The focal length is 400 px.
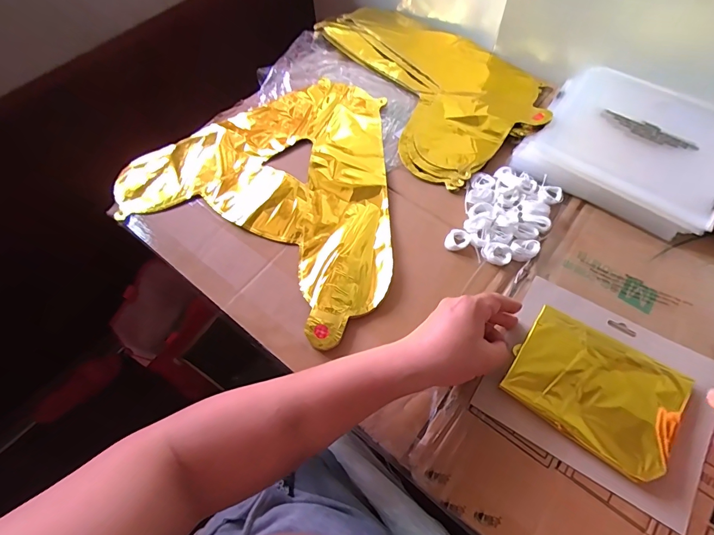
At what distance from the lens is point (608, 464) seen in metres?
0.35

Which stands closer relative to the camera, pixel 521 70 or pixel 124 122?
pixel 521 70

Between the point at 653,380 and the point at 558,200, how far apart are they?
23.1cm

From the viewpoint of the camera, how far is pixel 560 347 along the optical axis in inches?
15.74

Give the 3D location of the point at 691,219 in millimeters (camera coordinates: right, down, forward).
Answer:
(375, -54, 445)

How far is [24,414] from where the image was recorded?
1138 millimetres

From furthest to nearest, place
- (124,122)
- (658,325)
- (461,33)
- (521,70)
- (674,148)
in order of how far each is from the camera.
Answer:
(124,122) > (461,33) > (521,70) > (674,148) > (658,325)

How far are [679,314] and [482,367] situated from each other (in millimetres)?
247

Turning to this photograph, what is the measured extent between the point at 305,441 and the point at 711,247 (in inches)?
19.58

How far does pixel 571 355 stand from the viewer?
395 millimetres

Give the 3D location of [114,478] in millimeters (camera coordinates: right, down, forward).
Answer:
(-154, 134, 253)

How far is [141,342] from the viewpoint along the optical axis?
3.400 feet

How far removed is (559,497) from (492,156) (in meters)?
0.39

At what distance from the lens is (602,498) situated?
346 millimetres

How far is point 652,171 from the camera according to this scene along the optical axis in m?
0.49

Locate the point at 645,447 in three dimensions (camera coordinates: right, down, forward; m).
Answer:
(0.252, 0.157, 0.347)

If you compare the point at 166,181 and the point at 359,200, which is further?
the point at 166,181

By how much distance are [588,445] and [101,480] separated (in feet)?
1.26

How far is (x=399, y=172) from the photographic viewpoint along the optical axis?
0.53 m

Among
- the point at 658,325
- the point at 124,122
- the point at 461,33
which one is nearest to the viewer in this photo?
the point at 658,325

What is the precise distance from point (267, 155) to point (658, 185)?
0.50m

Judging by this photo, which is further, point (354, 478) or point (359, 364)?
point (354, 478)

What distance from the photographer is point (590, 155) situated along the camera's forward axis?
498 mm
